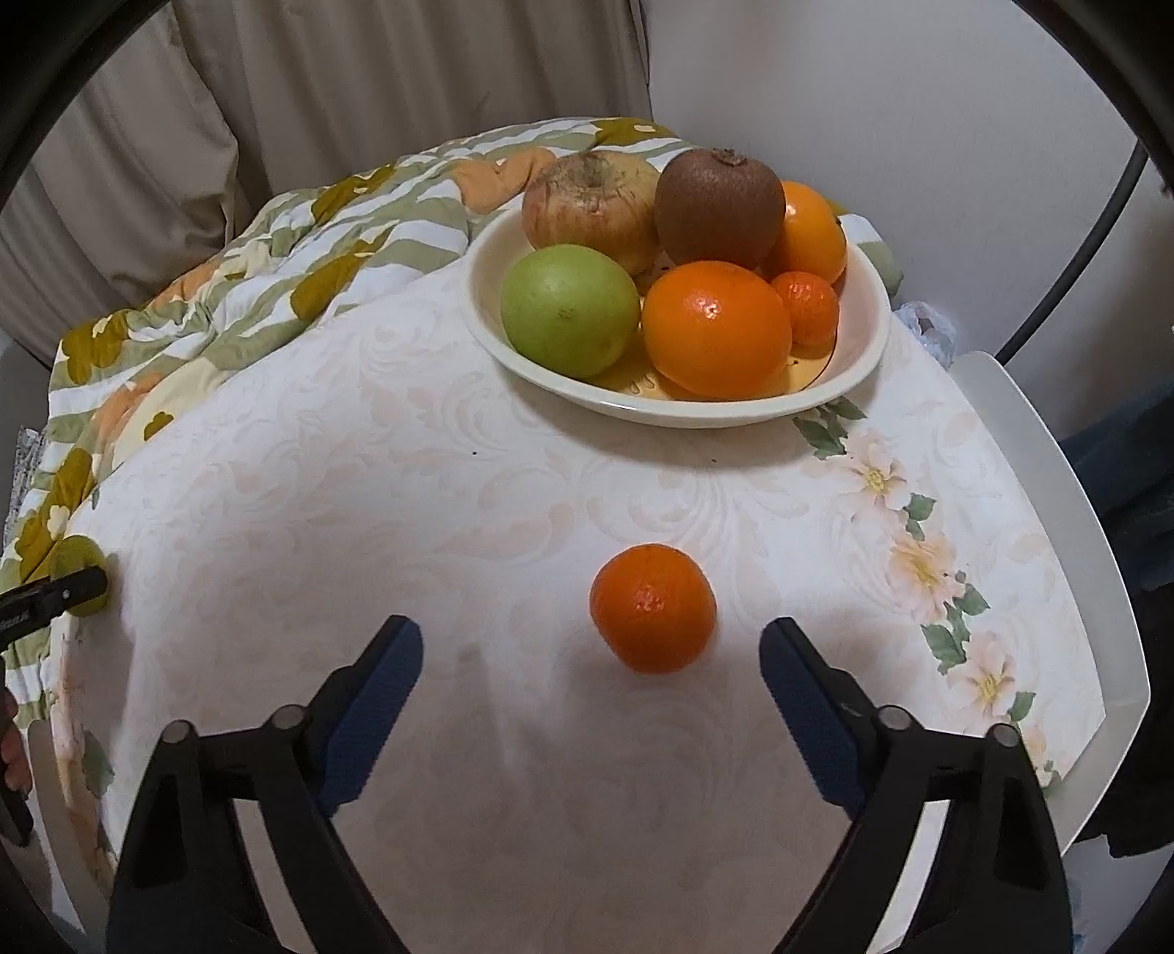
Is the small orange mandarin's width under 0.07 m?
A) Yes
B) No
A
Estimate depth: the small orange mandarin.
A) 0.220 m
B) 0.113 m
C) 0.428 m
B
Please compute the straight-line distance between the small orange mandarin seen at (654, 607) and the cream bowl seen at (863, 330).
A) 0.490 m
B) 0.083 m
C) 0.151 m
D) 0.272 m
C
